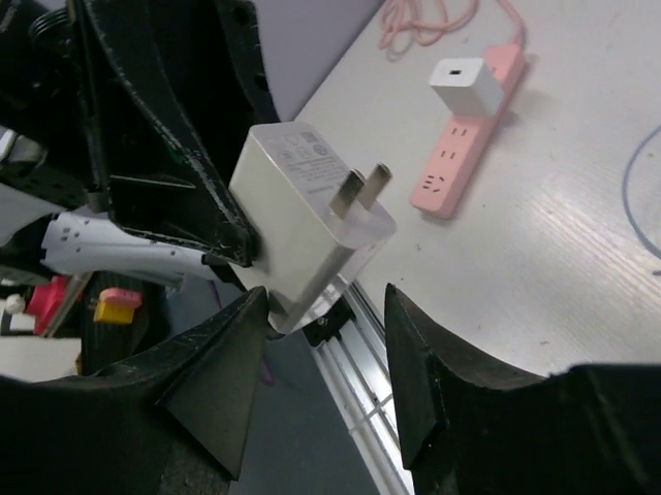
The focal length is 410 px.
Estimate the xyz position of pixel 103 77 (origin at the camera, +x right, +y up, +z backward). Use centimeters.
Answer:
(-9.2, 6.5, -15.7)

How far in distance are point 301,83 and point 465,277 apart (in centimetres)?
46.8

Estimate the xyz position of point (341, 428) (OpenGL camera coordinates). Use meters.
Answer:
(0.003, -0.201, -0.442)

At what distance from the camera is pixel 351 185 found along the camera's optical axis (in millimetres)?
119

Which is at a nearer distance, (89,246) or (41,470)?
(41,470)

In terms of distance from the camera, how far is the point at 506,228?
397 millimetres

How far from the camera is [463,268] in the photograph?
0.412m

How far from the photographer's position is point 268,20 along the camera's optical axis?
613mm

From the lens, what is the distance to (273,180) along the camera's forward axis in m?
0.129

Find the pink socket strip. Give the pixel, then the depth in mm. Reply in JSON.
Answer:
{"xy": [453, 164], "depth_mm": 430}

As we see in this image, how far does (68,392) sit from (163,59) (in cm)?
14.8

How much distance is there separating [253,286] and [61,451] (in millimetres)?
106

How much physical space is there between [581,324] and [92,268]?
50.4 cm

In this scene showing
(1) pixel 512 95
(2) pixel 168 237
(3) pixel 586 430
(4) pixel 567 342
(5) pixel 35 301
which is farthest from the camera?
(5) pixel 35 301

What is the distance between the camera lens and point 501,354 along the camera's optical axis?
14.20 inches

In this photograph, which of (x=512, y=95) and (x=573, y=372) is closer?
(x=573, y=372)

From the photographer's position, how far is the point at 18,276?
44.9cm

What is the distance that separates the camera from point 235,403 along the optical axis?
10.6cm
